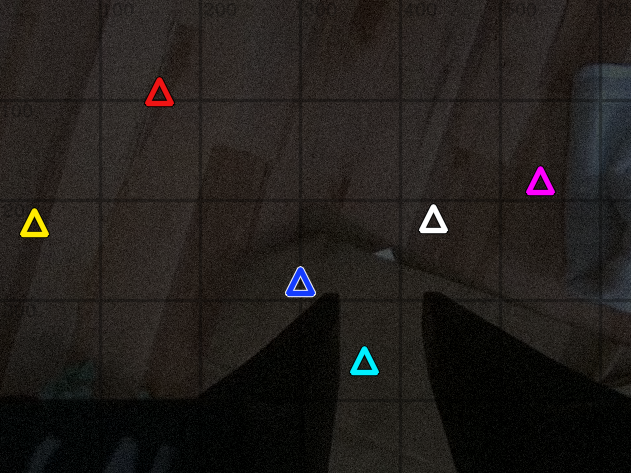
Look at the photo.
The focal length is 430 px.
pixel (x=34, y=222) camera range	28.6 centimeters
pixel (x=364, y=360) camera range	25.4 centimeters
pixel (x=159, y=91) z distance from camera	26.8 centimeters
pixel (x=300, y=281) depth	26.6 centimeters
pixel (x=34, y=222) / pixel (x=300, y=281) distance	17.7 centimeters
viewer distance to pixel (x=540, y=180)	24.3 centimeters
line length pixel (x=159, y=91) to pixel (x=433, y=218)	18.5 centimeters
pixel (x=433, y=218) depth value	25.3 centimeters
